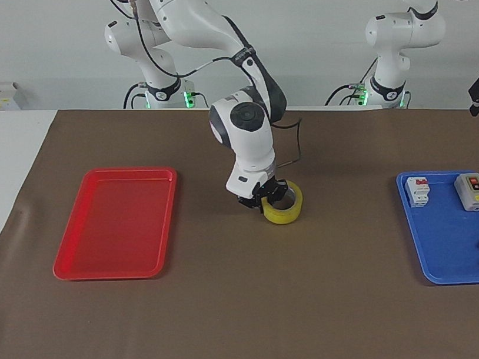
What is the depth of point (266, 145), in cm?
74.0
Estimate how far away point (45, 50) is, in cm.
171.4
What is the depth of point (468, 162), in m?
1.123
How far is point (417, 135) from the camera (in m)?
1.182
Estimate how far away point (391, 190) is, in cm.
105.8
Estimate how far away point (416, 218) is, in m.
0.986
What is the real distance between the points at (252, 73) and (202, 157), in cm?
39.9
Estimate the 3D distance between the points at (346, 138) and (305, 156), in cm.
15.8
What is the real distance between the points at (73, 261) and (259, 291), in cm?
47.5
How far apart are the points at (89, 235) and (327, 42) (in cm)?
135.8
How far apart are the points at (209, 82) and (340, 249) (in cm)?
131.2
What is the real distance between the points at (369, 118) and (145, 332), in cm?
92.2
